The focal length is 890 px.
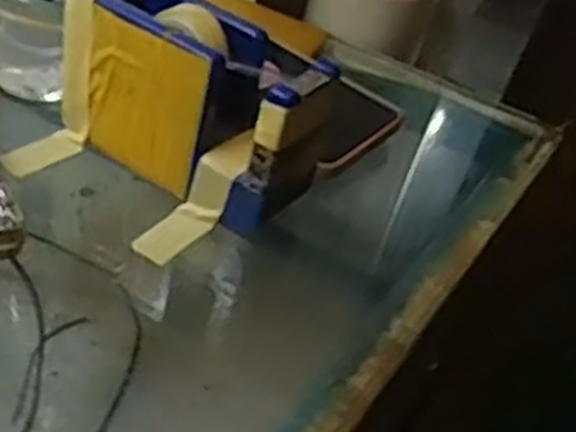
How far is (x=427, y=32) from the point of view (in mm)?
644

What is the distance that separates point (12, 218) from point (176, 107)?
0.095m

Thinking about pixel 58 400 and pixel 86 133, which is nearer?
pixel 86 133

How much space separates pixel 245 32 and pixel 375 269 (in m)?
0.321

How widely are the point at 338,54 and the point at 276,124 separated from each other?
0.804ft

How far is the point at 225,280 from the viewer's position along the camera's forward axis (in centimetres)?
46.4

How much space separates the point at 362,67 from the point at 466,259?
201 millimetres

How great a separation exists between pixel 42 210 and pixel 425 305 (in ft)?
1.230

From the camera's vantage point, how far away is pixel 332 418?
374 mm

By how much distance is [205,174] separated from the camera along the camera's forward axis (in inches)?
17.31

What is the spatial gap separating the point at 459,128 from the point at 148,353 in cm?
24.8

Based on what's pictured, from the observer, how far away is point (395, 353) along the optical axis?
0.412 metres

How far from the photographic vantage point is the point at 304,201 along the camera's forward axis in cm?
74.0

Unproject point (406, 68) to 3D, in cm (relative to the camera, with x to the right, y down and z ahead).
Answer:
(7.4, -9.6, 62.9)

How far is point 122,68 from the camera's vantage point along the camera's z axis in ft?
1.439

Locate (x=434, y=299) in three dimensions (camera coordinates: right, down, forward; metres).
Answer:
(0.068, 0.041, 0.451)

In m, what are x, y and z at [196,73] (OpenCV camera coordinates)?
(-0.042, -0.065, 0.415)

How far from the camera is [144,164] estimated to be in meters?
0.456

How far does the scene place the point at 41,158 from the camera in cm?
46.0
